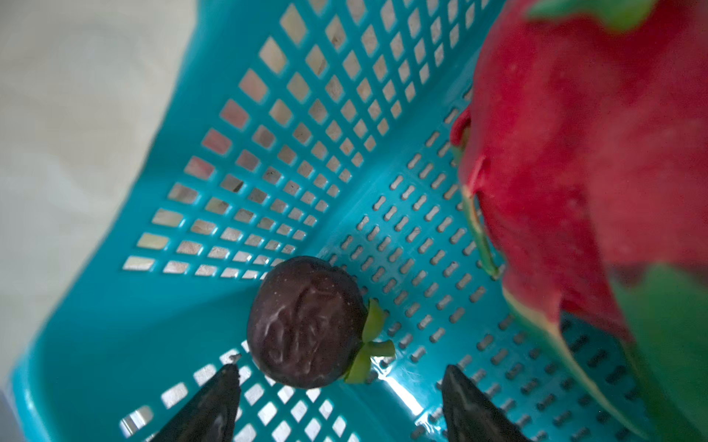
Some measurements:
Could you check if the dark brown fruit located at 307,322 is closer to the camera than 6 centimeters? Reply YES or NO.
NO.

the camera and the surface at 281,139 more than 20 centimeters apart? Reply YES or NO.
NO.

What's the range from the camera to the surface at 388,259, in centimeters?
14.7

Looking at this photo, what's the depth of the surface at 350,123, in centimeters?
12.0

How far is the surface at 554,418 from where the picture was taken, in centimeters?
11.9

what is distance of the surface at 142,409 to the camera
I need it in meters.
0.099

